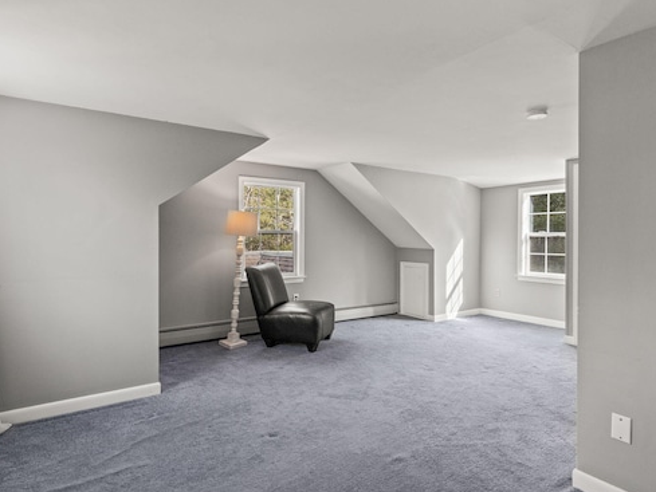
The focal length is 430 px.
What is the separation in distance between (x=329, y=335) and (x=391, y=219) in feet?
6.71

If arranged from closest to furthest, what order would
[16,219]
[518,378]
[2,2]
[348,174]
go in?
[2,2] → [16,219] → [518,378] → [348,174]

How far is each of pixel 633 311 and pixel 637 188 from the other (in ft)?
1.79

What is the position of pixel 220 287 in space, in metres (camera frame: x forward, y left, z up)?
(5.03, 1.28, -0.49)

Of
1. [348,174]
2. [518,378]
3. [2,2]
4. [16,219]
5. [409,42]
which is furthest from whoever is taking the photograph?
[348,174]

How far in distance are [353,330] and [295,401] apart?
2.51 metres

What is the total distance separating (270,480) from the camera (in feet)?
7.04

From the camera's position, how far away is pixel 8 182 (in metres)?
2.71

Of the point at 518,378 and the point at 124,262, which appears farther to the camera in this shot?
the point at 518,378

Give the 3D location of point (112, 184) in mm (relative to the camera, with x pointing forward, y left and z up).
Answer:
(3087, 1597, 455)

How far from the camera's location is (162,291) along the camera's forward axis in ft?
15.1

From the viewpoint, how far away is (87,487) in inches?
80.7

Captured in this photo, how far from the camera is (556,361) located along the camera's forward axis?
4.40 m

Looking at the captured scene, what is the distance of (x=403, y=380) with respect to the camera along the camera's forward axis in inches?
148

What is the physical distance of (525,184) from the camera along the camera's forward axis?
656 cm

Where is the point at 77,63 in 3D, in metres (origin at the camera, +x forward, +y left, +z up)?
(2.24, 1.35, 0.98)

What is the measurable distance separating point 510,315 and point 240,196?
443cm

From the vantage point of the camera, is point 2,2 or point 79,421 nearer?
point 2,2

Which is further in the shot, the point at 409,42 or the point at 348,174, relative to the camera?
the point at 348,174

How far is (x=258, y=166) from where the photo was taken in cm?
535

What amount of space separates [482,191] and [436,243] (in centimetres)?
145

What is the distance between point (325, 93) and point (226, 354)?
2.87m

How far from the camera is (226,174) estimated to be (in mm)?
5067
